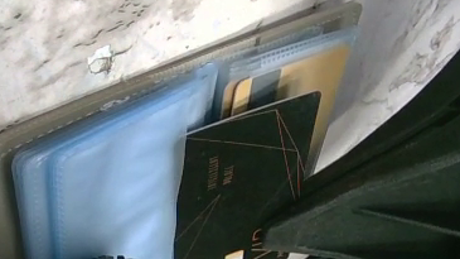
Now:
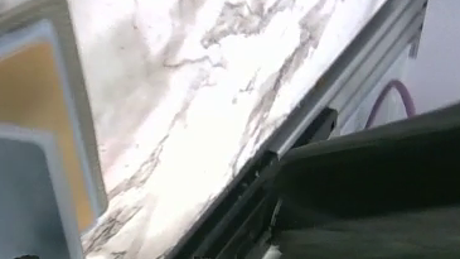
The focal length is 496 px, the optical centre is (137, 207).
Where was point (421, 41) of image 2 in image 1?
out of view
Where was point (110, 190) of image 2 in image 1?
hidden
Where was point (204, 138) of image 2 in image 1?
hidden
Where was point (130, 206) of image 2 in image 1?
hidden
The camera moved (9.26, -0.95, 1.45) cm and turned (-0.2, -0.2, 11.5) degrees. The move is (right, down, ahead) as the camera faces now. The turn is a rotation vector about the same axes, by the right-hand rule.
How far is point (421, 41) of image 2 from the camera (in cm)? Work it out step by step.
Match in image 1: out of view, so can't triangulate
Depth ≈ 55.8 cm
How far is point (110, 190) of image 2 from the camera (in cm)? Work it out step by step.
Match in image 1: hidden, so can't triangulate
Depth ≈ 24.8 cm
